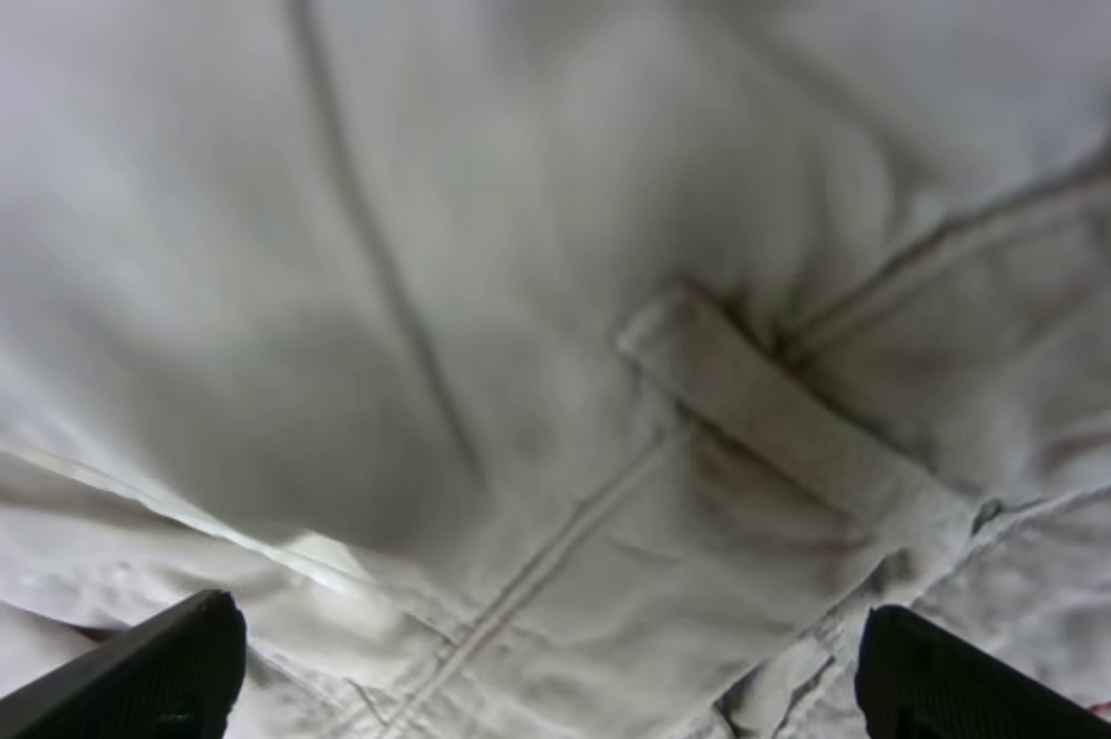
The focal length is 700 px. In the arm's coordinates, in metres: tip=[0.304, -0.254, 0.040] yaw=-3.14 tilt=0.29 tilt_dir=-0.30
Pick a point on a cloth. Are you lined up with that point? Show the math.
Cloth: pixel (560, 334)
Going straight down, the gripper lands at: (598, 517)
Gap right in the image ~ -0.008 m
Gap up in the image ~ 0.033 m
Image right, in the arm's axes = (cos(yaw), sin(yaw)) = (cos(-3.14), sin(-3.14)) = (-1.000, -0.002)
Image up, in the arm's axes = (-sin(yaw), cos(yaw)) = (0.002, -1.000)
Move = gap right * image right + gap up * image up = -0.008 * (-1.000, -0.002) + 0.033 * (0.002, -1.000) = (0.008, -0.033) m
Target = tip + move = (0.304, -0.254) + (0.008, -0.033) = (0.312, -0.287) m
Length of the move = sqrt(0.008**2 + (-0.033)**2) = 0.034 m
Lined up (within 0.02 m)? 0.034 >= 0.02, so no
